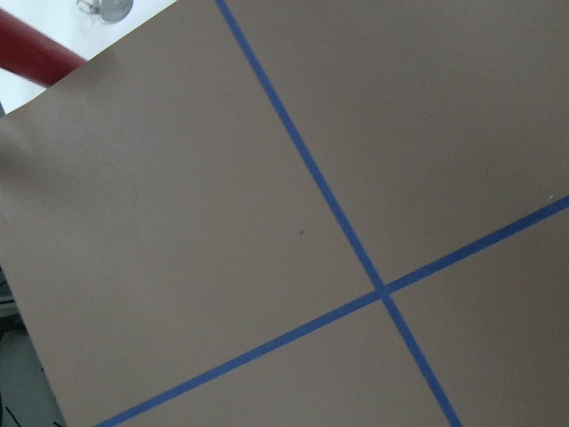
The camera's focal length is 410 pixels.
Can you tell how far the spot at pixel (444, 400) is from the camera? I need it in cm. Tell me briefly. It's about 39.3 centimeters away.
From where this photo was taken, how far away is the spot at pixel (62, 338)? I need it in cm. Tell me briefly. The depth is 47.8 centimeters.
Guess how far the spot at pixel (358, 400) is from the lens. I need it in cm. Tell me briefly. Its depth is about 40.8 centimeters.
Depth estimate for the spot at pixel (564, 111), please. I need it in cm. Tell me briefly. The camera is 38.4 centimeters from the spot at pixel (564, 111).
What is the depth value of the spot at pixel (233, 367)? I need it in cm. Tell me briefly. The spot at pixel (233, 367) sits about 43.5 centimeters away.
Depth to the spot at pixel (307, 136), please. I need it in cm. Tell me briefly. It's 43.2 centimeters away.
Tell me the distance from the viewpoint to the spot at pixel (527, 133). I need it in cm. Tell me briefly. It's about 38.9 centimeters away.
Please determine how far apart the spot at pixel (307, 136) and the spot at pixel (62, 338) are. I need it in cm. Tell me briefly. Somewhere around 36.3 centimeters.
